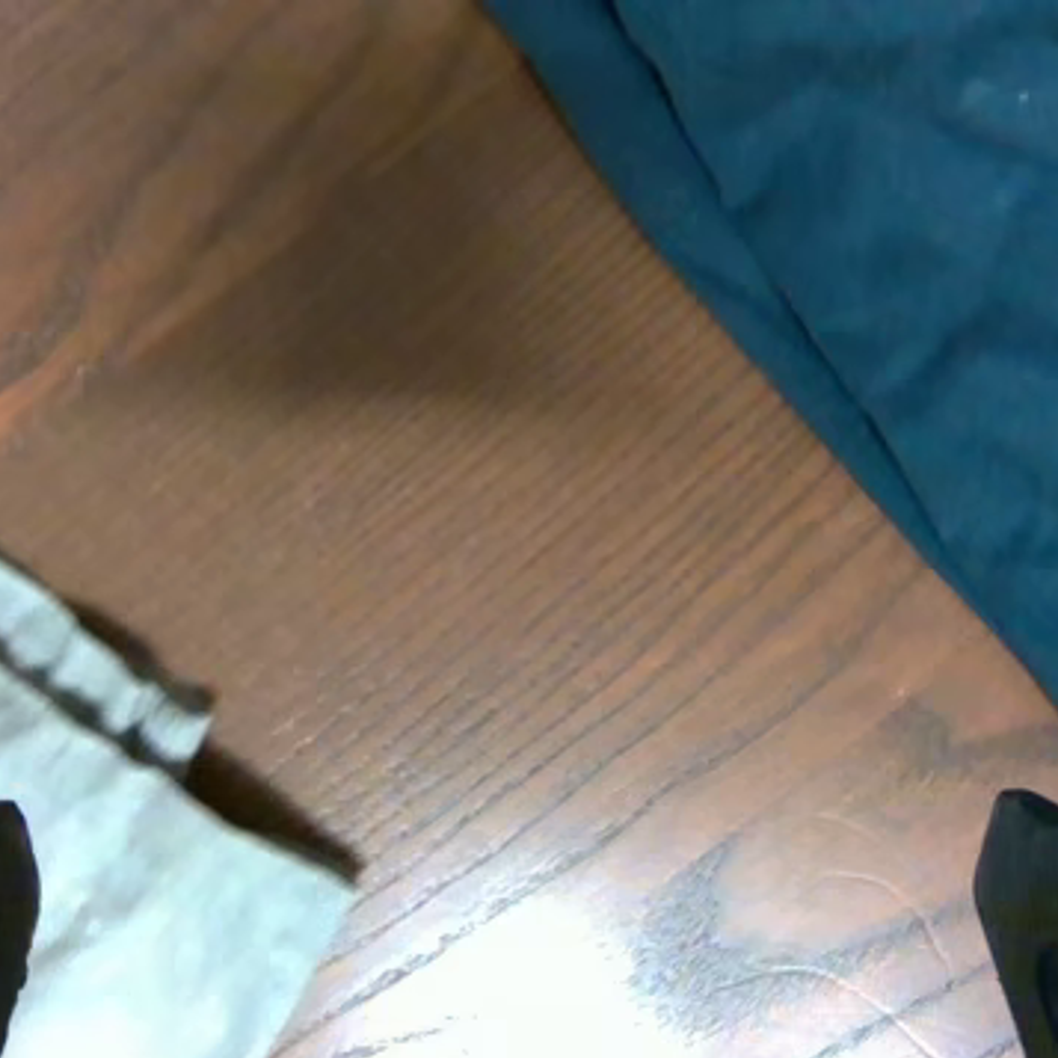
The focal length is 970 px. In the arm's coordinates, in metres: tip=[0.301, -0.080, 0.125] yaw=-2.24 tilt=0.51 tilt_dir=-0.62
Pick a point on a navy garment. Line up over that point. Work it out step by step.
Navy garment: pixel (1056, 223)
Where the gripper would land: (517, 719)
Error right in the picture ≈ 0.129 m
Error up in the picture ≈ 0.119 m
Picture right, in the arm's axes = (cos(yaw), sin(yaw)) = (cos(-2.24), sin(-2.24)) = (-0.620, -0.784)
Picture up, in the arm's axes = (-sin(yaw), cos(yaw)) = (0.784, -0.620)
Move = error right × picture right + error up × picture up = 0.129 × (-0.620, -0.784) + 0.119 × (0.784, -0.620) = (0.013, -0.175) m
New position = tip + move = (0.301, -0.080) + (0.013, -0.175) = (0.314, -0.255) m
Length of the move = √(0.013² + (-0.175)²) = 0.175 m
Lined up before the move (within 0.02 m)? 0.175 ≥ 0.02, so no
